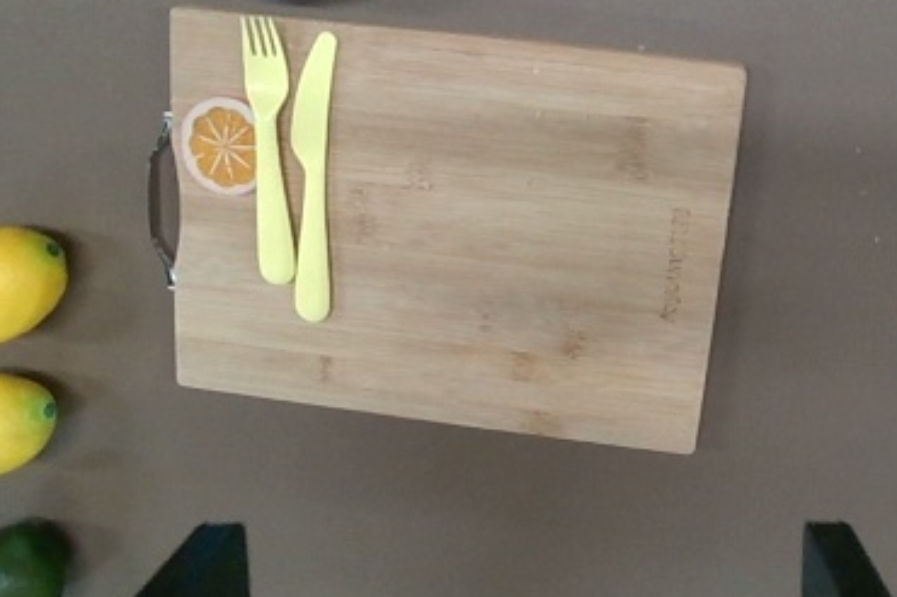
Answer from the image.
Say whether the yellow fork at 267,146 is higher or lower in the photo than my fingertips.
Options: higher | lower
higher
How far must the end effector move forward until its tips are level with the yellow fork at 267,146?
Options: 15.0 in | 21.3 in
15.0 in
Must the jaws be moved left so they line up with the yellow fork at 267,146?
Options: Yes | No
Yes
